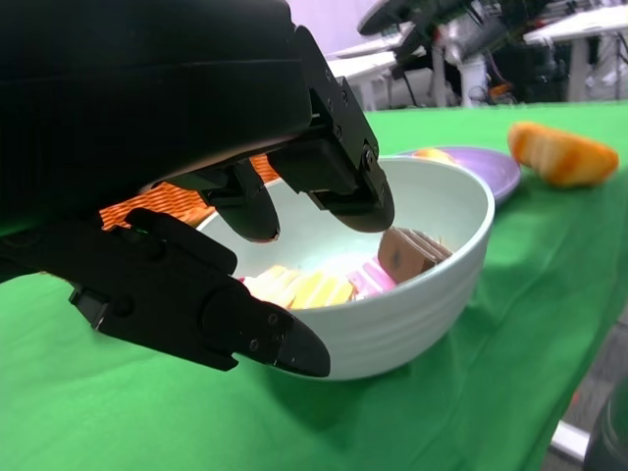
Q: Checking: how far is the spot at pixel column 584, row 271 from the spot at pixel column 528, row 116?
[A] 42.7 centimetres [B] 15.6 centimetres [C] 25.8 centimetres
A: [A]
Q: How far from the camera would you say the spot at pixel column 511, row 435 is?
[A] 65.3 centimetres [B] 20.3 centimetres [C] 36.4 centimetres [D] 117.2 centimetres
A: [B]
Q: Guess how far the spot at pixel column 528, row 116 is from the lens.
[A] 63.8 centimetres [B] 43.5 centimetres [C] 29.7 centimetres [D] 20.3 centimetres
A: [A]
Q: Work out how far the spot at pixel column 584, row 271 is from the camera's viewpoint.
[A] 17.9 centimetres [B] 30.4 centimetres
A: [B]
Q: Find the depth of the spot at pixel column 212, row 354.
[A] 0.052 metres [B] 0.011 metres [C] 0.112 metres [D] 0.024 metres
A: [C]
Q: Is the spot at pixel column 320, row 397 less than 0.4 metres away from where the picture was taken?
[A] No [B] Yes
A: [B]
